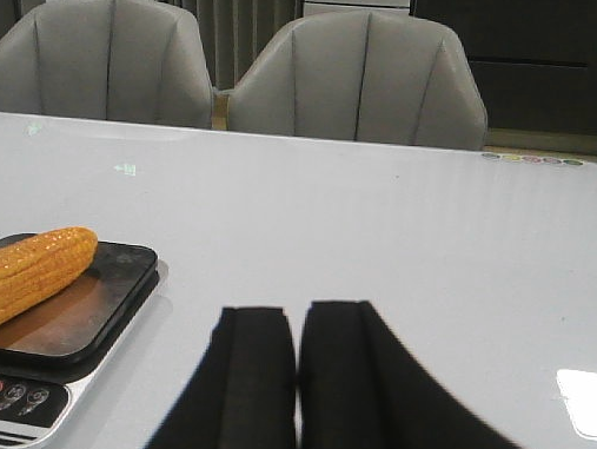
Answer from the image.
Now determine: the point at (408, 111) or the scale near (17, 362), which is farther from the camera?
the point at (408, 111)
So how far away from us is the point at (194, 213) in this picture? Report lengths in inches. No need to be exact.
25 in
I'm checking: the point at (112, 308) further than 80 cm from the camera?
no
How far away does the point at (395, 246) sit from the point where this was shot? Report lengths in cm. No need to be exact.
58 cm
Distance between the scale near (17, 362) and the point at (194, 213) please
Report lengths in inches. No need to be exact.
11 in
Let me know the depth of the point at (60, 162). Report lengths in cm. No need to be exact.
75 cm
